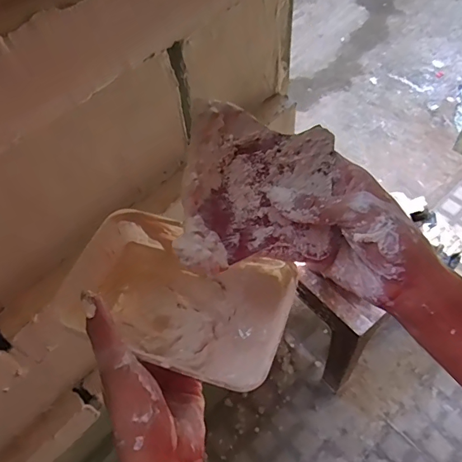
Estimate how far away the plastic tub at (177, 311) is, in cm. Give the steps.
Endpoints: (75, 262), (281, 339)
True span ~ 17.7 cm
Span in the image = sqrt((281 - 75)**2 + (339 - 262)**2) = 220 px
Focal length ~ 420 px
Distance from the camera = focal length * true span / span in the image = 420 * 17.7 / 220 = 33.8 cm
